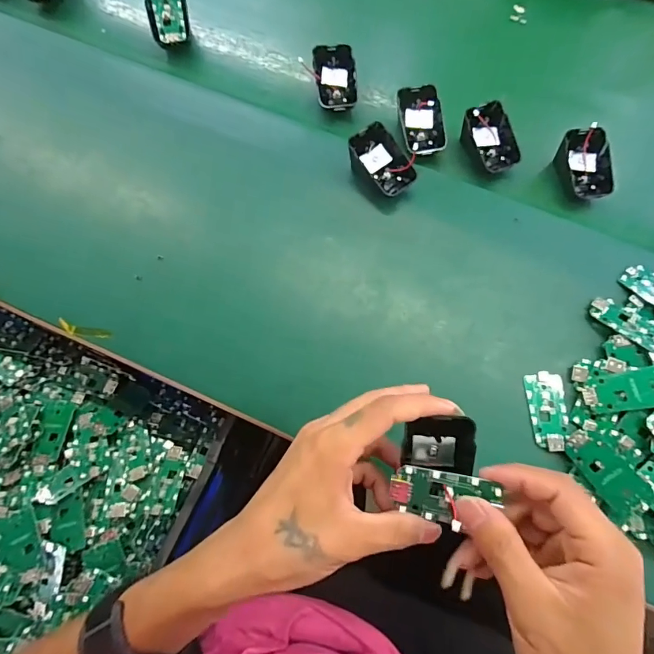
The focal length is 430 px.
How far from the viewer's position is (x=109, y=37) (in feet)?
1.70

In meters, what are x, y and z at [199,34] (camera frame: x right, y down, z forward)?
(-0.149, -0.351, 0.513)

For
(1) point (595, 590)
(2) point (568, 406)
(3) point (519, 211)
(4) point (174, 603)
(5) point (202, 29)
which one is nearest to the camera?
(1) point (595, 590)

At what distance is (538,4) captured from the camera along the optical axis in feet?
2.02

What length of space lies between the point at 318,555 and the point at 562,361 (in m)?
0.27

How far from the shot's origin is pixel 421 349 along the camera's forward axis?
0.38m

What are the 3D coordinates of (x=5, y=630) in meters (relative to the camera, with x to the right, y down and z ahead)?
(-0.290, 0.276, 0.420)

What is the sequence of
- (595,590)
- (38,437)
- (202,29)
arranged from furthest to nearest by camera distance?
(202,29) > (38,437) > (595,590)

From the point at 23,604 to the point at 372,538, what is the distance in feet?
1.27

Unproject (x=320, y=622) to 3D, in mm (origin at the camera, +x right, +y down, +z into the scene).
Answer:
(-3, 290, 432)

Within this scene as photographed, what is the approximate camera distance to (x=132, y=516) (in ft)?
1.44

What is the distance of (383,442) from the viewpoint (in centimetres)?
29.1

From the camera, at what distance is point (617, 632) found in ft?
0.65

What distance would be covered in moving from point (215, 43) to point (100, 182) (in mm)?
222

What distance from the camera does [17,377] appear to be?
1.575 ft

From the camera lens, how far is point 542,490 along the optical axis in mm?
223

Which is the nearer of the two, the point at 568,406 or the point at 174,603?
the point at 174,603

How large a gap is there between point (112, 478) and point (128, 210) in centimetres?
27.0

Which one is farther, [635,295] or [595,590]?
[635,295]

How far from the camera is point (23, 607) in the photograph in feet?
1.41

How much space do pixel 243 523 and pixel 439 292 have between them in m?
0.25

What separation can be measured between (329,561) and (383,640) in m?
0.26

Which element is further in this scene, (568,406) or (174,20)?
(174,20)
